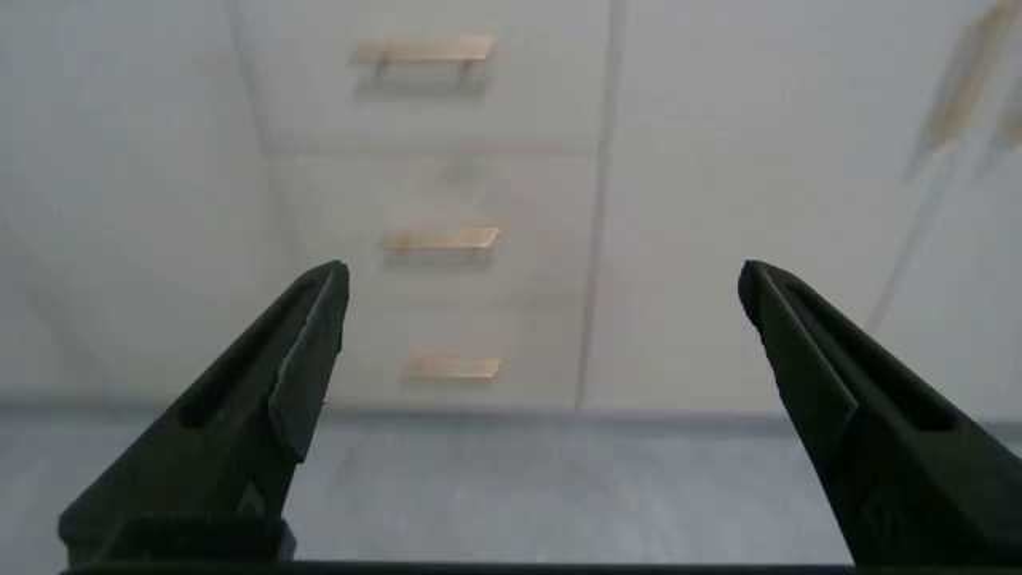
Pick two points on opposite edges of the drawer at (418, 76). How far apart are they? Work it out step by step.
Physical size ~ 40.1 cm
Edge pixels: (253, 76), (602, 76)
Size in the image = 602 - 253 = 349 px
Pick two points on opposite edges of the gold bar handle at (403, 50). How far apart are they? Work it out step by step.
Physical size ~ 15.5 cm
Edge pixels: (353, 51), (492, 49)
Size in the image = sqrt((492 - 353)**2 + (51 - 49)**2) = 139 px
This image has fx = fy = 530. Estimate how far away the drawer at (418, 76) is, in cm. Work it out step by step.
Distance from the camera = focal length * physical size / size in the image = 530 * 40.1 / 349 = 60.9 cm
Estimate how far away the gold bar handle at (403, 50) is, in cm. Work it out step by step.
Distance from the camera = focal length * physical size / size in the image = 530 * 15.5 / 139 = 59.1 cm
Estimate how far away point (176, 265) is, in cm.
77.3
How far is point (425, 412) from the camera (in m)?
0.967
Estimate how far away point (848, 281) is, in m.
0.770
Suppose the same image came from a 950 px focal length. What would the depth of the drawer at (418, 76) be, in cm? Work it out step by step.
Distance from the camera = focal length * physical size / size in the image = 950 * 40.1 / 349 = 109.2 cm
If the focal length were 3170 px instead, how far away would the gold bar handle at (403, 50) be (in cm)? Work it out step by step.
Distance from the camera = focal length * physical size / size in the image = 3170 * 15.5 / 139 = 353.5 cm
